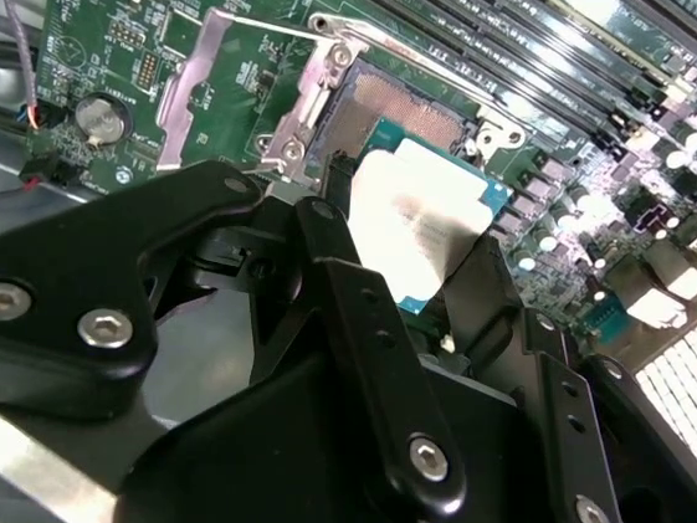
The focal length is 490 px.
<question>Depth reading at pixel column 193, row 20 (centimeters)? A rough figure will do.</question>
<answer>19 centimetres</answer>
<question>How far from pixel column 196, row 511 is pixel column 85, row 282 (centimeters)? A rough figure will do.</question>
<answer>3 centimetres</answer>
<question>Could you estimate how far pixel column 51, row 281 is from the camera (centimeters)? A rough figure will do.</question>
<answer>7 centimetres</answer>
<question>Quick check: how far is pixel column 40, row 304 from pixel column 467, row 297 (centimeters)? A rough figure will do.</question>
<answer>11 centimetres</answer>
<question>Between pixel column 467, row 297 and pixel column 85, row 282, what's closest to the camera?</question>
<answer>Pixel column 85, row 282</answer>
